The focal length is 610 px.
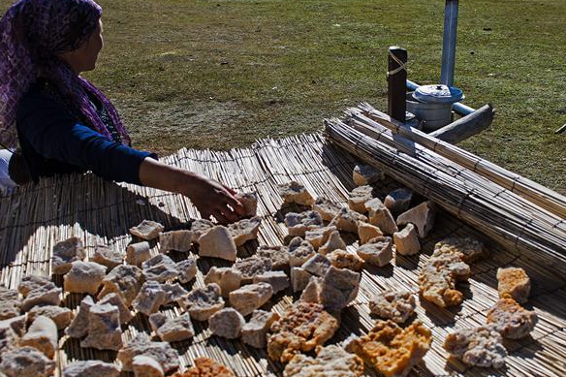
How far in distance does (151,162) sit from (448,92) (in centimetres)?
208

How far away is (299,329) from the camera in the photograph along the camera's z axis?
6.94 ft

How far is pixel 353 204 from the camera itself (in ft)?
10.2

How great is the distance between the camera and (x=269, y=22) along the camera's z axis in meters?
13.1

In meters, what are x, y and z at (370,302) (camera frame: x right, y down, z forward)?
(0.32, 0.42, 2.29)

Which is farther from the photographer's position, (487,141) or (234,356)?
(487,141)

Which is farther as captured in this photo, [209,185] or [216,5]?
[216,5]

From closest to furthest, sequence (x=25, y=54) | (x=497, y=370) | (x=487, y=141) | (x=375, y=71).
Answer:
(x=497, y=370), (x=25, y=54), (x=487, y=141), (x=375, y=71)

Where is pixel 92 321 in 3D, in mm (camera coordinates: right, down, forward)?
(-628, 437, 2087)

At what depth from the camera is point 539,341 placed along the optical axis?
2068mm

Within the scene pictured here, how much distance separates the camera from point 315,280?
7.70 ft

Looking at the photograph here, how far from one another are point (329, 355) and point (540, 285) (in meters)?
0.94

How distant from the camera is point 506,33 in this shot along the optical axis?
35.8 feet

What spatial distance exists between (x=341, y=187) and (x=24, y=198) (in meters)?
1.60

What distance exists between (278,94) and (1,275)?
215 inches

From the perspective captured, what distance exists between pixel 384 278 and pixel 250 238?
0.63 m

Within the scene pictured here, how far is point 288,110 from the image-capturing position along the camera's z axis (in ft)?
22.8

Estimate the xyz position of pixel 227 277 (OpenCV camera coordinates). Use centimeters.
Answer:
(-21, 34, 239)

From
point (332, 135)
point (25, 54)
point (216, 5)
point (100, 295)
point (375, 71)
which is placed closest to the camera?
point (100, 295)

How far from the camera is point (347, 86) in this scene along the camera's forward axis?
25.5ft

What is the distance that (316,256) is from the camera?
2452 mm

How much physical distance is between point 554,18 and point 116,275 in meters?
12.6

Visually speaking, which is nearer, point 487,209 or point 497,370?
point 497,370
